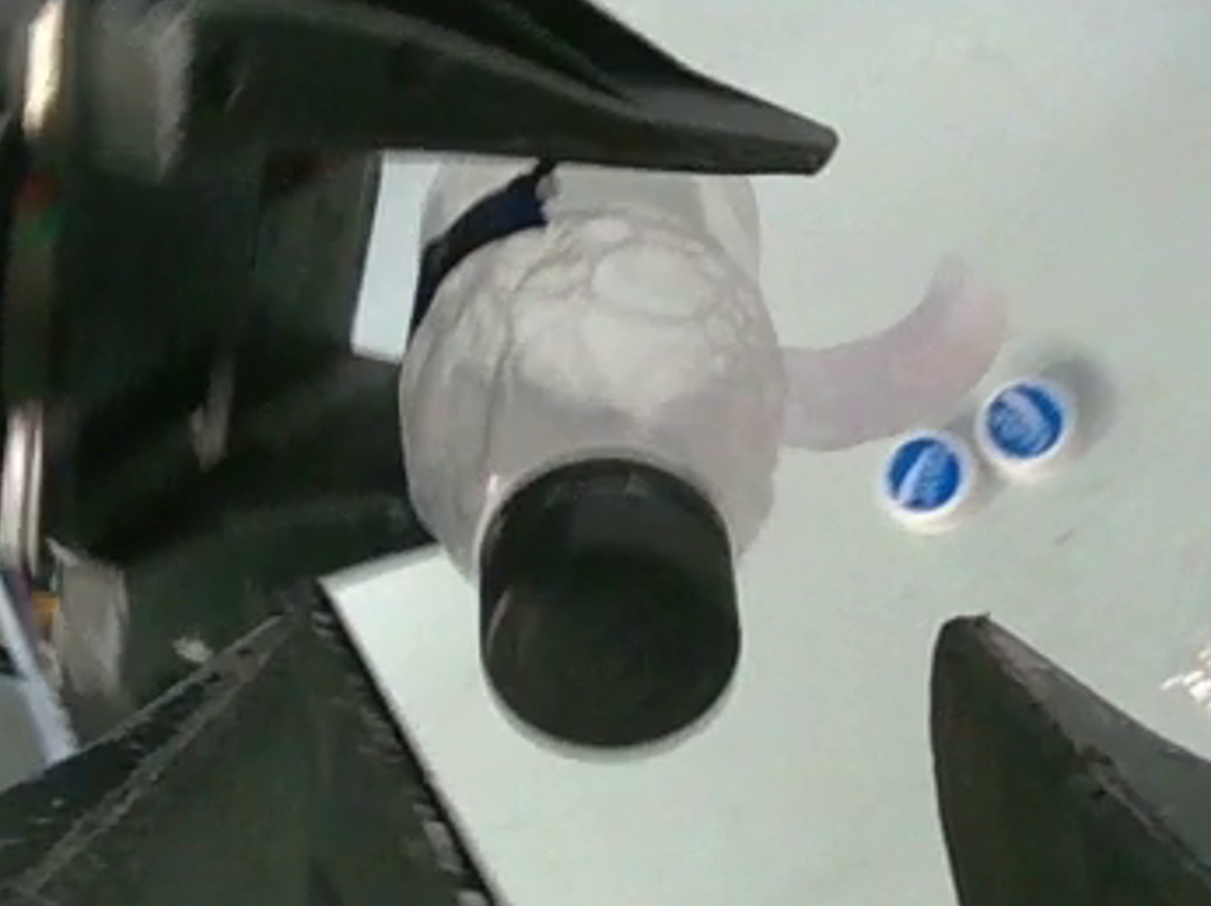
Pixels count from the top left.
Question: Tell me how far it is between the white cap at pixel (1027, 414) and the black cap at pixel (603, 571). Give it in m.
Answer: 0.324 m

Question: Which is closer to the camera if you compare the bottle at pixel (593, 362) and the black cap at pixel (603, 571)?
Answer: the black cap

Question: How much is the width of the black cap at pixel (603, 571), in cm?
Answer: 2.9 cm

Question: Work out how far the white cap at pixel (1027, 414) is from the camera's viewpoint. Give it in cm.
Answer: 46.7 cm

